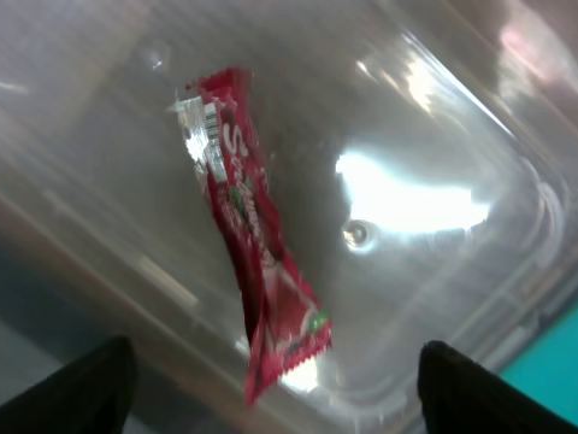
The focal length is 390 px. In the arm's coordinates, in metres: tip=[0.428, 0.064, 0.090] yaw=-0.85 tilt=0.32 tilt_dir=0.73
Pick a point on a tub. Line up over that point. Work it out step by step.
Tub: pixel (520, 181)
Where the gripper would land: (277, 286)
Gap right in the picture ≈ 0.111 m
Gap up in the picture ≈ 0.041 m
Picture right, in the arm's axes = (cos(yaw), sin(yaw)) = (cos(-0.85), sin(-0.85)) = (0.660, -0.751)
Picture up, in the arm's axes = (-sin(yaw), cos(yaw)) = (0.751, 0.660)
Move = gap right · picture right + gap up · picture up = 0.111 · (0.660, -0.751) + 0.041 · (0.751, 0.660) = (0.104, -0.056) m
Target = tip + move = (0.428, 0.064) + (0.104, -0.056) = (0.532, 0.008) m
Distance to move = √(0.104² + (-0.056)²) = 0.118 m
Already lined up (within 0.02 m)? 0.118 ≥ 0.02, so no
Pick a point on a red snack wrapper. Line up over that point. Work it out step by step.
Red snack wrapper: pixel (254, 265)
Where the gripper would land: (277, 286)
Gap right in the picture ≈ -0.009 m
Gap up in the picture ≈ 0.009 m
Picture right, in the arm's axes = (cos(yaw), sin(yaw)) = (cos(-0.85), sin(-0.85)) = (0.660, -0.751)
Picture up, in the arm's axes = (-sin(yaw), cos(yaw)) = (0.751, 0.660)
Move = gap right · picture right + gap up · picture up = -0.009 · (0.660, -0.751) + 0.009 · (0.751, 0.660) = (0.001, 0.013) m
Target = tip + move = (0.428, 0.064) + (0.001, 0.013) = (0.429, 0.077) m
Distance to move = √(0.001² + 0.013²) = 0.013 m
Already lined up (within 0.02 m)? 0.013 < 0.02, so yes
